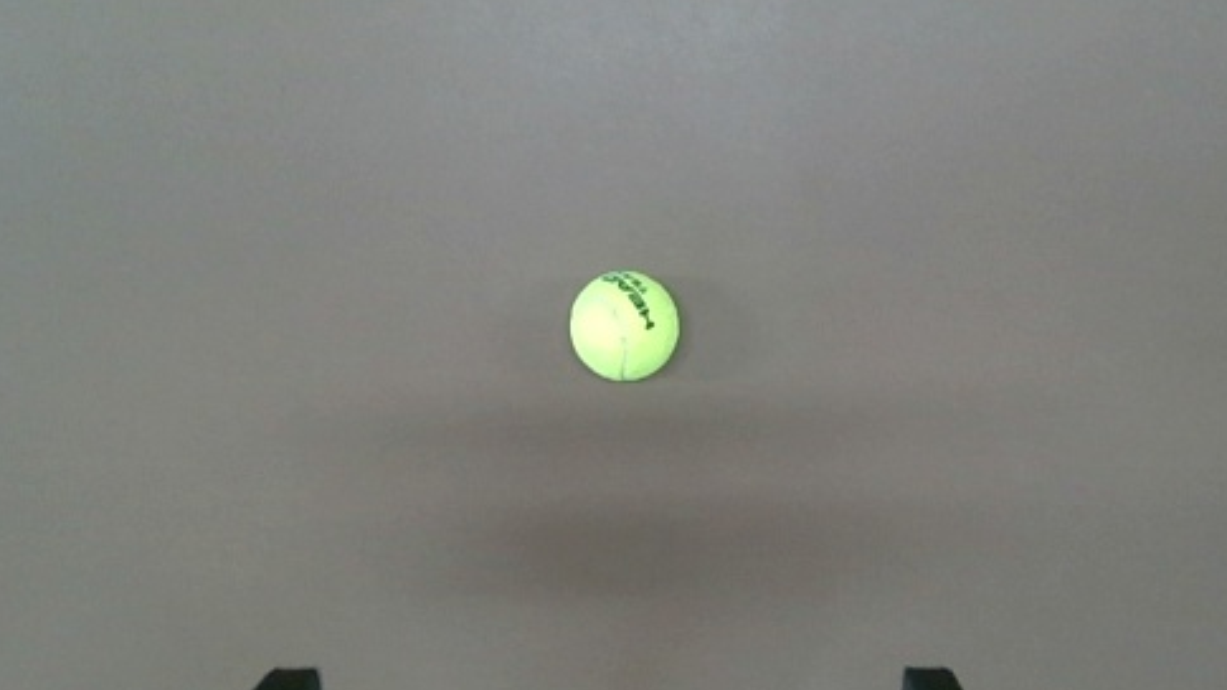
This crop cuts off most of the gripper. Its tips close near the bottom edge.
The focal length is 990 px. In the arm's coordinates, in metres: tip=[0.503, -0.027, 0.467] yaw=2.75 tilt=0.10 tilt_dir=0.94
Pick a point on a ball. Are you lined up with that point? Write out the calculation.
Ball: pixel (627, 320)
Where the gripper would land: (678, 272)
Gap right in the picture ~ -0.029 m
Gap up in the picture ~ -0.021 m
Picture right, in the arm's axes = (cos(yaw), sin(yaw)) = (cos(2.75), sin(2.75)) = (-0.924, 0.382)
Picture up, in the arm's axes = (-sin(yaw), cos(yaw)) = (-0.382, -0.924)
Move = gap right * picture right + gap up * picture up = -0.029 * (-0.924, 0.382) + (-0.021) * (-0.382, -0.924) = (0.035, 0.008) m
Target = tip + move = (0.503, -0.027) + (0.035, 0.008) = (0.538, -0.019) m
Length of the move = sqrt(0.035**2 + 0.008**2) = 0.036 m
Lined up (within 0.02 m)? 0.036 >= 0.02, so no
